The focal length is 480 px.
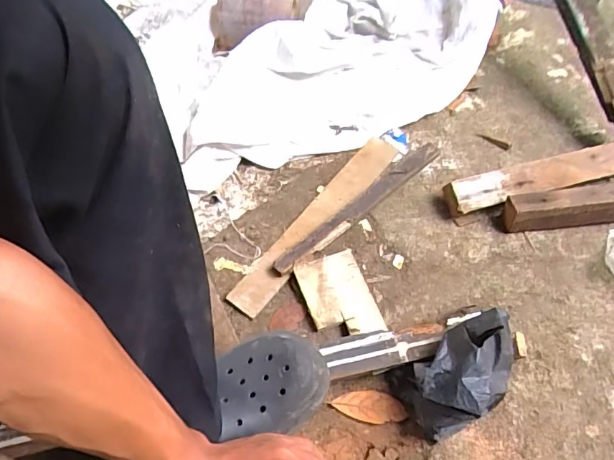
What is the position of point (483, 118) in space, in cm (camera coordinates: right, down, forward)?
(36.9, -23.3, 100.2)

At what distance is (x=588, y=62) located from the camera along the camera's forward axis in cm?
93.3

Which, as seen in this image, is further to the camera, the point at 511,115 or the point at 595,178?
the point at 511,115

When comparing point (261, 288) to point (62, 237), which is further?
point (261, 288)

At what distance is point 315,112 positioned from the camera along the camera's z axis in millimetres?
959

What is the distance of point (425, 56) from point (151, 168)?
0.920m

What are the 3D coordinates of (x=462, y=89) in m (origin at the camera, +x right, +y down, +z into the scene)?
(0.337, -0.305, 1.040)

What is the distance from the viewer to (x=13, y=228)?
252 mm

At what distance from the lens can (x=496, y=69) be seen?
1098 mm

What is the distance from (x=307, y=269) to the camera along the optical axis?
2.541 ft

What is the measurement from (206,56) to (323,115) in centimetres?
31.4

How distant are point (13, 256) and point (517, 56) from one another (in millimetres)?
1183

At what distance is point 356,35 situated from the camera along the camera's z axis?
1.075 metres

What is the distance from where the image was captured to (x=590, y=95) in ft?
3.387

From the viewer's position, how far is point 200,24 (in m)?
1.053

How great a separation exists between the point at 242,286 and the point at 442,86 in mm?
618

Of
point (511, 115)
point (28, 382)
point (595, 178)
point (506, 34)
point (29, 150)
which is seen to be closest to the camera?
point (29, 150)

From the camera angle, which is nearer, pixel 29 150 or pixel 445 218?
pixel 29 150

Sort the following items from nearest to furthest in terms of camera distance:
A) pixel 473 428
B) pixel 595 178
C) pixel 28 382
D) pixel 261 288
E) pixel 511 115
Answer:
pixel 28 382
pixel 473 428
pixel 261 288
pixel 595 178
pixel 511 115

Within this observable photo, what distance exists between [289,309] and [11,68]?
1.961 ft

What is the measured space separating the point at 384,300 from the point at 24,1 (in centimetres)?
64.6

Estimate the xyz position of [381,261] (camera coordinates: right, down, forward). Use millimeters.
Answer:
(127, 54, 813)

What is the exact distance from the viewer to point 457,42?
1.052 m
